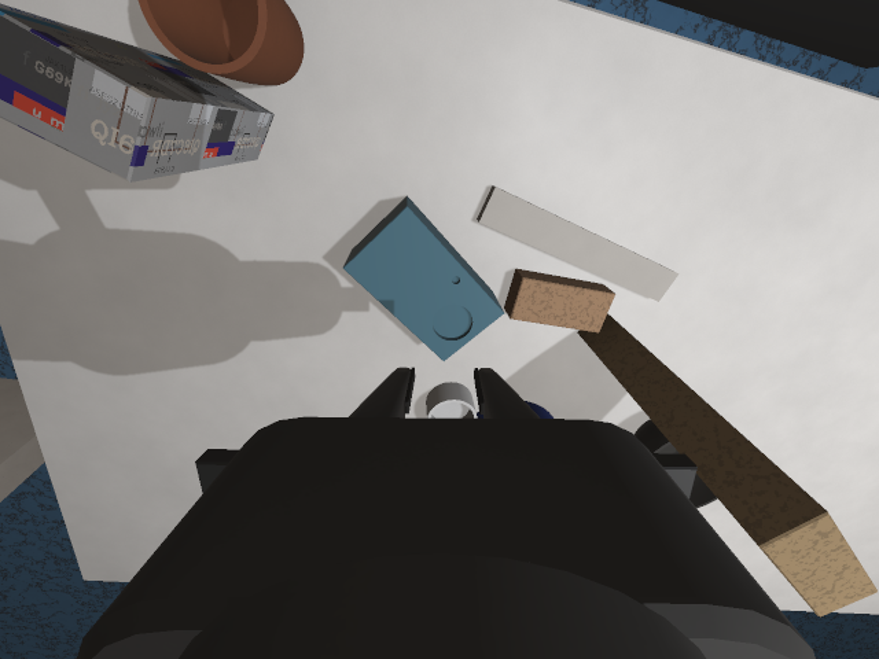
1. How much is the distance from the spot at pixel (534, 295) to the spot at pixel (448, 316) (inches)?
2.6 inches.
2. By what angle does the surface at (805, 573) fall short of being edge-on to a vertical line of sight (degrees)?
90 deg.
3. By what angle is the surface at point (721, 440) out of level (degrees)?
90 deg.
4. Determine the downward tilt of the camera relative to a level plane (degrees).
63 deg.
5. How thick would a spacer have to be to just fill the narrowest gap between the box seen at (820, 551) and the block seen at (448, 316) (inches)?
3.2 inches.
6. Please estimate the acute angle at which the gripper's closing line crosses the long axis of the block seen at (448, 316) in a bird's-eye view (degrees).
48 deg.
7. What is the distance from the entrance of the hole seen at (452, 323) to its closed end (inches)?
0.2 inches.
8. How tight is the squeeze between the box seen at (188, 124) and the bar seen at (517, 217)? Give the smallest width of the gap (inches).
5.6 inches.
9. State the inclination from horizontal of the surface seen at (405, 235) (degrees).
0 deg.
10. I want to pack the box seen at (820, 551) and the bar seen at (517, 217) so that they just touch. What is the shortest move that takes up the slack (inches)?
1.0 inches.
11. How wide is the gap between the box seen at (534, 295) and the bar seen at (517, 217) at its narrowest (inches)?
0.2 inches.
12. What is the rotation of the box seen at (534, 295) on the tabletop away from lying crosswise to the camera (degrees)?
12 deg.
